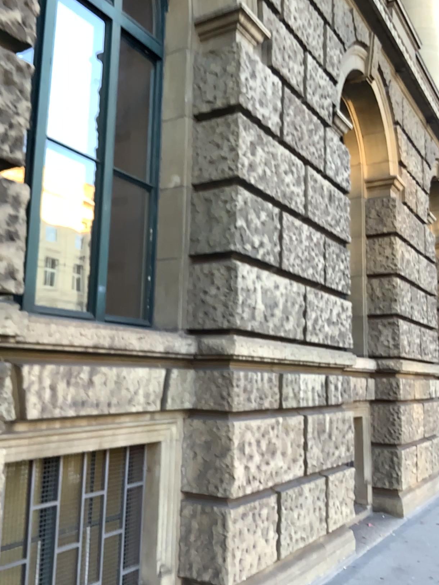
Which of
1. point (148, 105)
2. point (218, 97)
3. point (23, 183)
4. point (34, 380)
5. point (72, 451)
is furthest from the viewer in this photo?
point (148, 105)

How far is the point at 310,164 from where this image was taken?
4.90 meters

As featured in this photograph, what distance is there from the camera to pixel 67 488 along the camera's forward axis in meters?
3.14

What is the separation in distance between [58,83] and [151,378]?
179 cm

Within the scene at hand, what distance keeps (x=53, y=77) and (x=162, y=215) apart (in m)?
1.13

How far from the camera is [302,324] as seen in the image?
450 centimetres

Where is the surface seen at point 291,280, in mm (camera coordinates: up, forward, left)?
(89, 4401, -546)

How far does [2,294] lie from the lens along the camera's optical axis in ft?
7.15

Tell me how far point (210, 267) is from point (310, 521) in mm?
2270

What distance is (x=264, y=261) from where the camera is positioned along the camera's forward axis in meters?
4.06

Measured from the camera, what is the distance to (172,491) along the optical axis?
12.0 ft

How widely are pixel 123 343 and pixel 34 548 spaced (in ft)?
3.68

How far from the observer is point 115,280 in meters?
3.79

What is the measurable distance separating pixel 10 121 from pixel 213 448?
2.26 metres

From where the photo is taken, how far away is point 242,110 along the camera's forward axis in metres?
4.03

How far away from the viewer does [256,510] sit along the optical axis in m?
3.80

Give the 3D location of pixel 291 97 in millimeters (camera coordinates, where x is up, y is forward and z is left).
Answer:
(1606, 4737, -593)

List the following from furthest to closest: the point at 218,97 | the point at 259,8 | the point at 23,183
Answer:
the point at 259,8
the point at 218,97
the point at 23,183

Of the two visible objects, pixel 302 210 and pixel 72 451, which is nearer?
pixel 72 451

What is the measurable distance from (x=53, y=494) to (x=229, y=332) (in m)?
1.42

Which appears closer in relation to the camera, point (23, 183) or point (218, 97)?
point (23, 183)

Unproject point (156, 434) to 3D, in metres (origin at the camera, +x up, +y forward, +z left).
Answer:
(-0.84, 3.46, 0.37)

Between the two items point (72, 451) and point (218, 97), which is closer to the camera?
point (72, 451)
